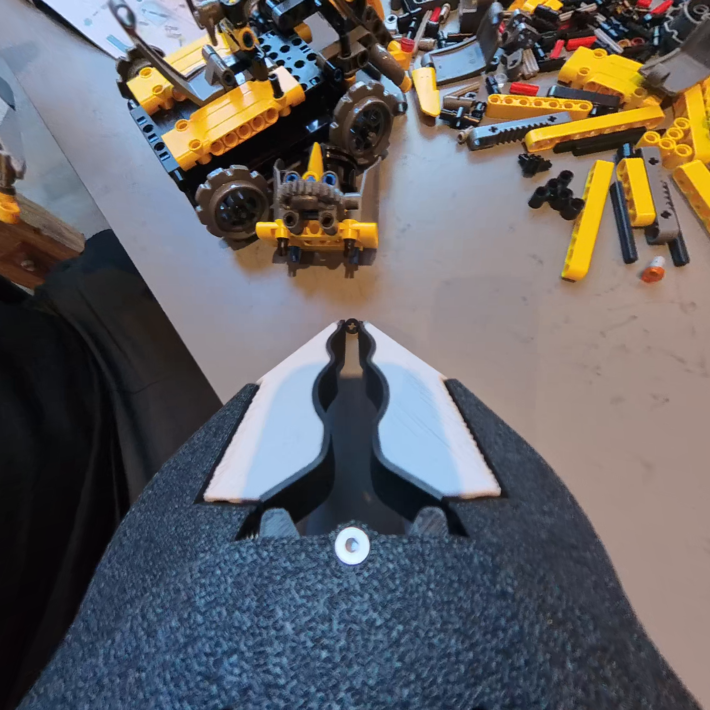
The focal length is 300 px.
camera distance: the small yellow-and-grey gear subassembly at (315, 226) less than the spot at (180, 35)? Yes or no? Yes.
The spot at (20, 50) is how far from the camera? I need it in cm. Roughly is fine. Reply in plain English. The estimated depth of the spot at (20, 50) from the camera is 25 centimetres.
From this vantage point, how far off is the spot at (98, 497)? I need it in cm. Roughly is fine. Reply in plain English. The spot at (98, 497) has a depth from the camera of 20 centimetres.
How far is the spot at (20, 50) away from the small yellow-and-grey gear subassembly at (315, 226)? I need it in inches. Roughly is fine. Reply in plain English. Measured in 3D, the distance from the spot at (20, 50) to the small yellow-and-grey gear subassembly at (315, 226) is 13 inches.
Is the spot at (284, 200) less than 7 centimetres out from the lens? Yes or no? No.
